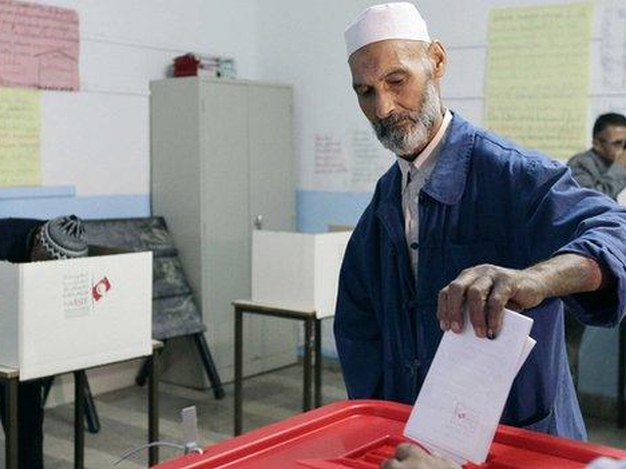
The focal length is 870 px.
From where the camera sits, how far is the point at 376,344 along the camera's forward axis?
170cm

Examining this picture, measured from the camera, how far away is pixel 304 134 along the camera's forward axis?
18.8 feet

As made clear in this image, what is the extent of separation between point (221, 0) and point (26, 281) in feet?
10.9

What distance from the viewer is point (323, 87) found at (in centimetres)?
560

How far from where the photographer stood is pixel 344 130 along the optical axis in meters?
5.52

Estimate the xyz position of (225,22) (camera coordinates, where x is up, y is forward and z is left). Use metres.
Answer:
(1.38, 5.63, 0.57)

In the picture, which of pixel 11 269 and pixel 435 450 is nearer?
pixel 435 450

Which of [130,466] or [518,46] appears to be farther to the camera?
[518,46]

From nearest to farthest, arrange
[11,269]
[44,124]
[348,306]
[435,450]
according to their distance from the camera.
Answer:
1. [435,450]
2. [348,306]
3. [11,269]
4. [44,124]

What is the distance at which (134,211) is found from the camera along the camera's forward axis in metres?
5.10

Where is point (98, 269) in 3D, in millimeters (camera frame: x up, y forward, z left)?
(-116, 2894, 713)

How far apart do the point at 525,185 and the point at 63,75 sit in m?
3.66

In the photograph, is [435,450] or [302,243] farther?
[302,243]

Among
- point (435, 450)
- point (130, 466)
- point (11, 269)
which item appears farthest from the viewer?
point (130, 466)

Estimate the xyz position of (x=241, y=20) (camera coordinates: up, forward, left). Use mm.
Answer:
(1419, 5752, 474)

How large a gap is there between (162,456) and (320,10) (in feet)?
10.1

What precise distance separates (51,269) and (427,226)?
1598 mm

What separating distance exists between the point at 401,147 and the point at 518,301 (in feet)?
2.09

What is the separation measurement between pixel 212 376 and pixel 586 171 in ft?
7.59

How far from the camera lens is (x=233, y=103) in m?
5.17

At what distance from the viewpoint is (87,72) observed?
4.77m

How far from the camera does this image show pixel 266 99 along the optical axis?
5.43 metres

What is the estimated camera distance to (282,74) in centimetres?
577
